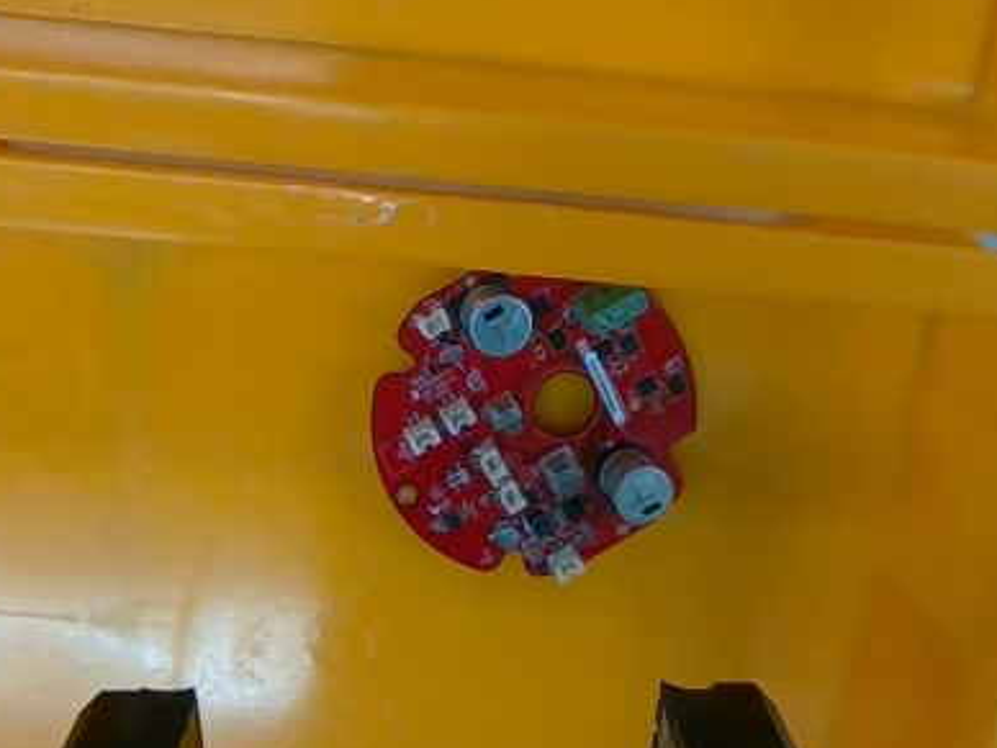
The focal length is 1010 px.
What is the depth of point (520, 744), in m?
0.317
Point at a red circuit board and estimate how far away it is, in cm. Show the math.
Position in the image: (646, 384)
Edges: (374, 411), (682, 439)
Size in the image = √((682 - 374)² + (439 - 411)²) = 309 px
Real size ≈ 8.8 cm
Distance = focal length · real size / size in the image = 1010 · 8.8 / 309 = 28.8 cm
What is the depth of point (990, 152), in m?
0.218
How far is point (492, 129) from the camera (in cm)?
20.2
